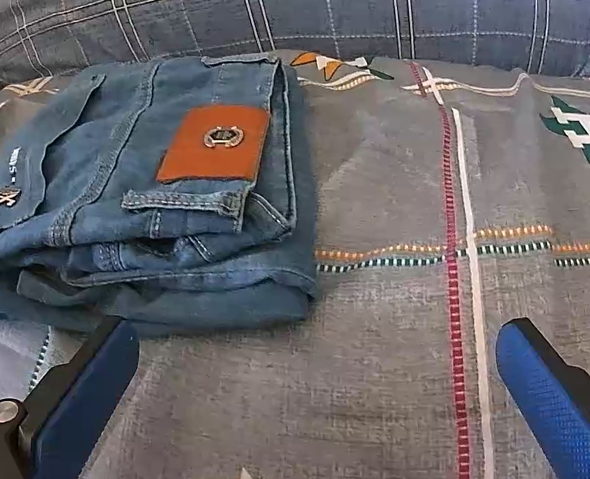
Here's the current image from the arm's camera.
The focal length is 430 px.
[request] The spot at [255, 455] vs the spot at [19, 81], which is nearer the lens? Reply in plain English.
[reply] That would be the spot at [255, 455].
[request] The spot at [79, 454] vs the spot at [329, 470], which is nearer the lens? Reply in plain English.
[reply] That would be the spot at [79, 454].
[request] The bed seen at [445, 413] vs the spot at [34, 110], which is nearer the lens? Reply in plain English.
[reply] That would be the bed seen at [445, 413].
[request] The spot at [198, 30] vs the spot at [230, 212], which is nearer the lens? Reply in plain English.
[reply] That would be the spot at [230, 212].
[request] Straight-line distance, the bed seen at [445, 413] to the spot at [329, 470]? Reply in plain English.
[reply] Somewhere around 55 mm.
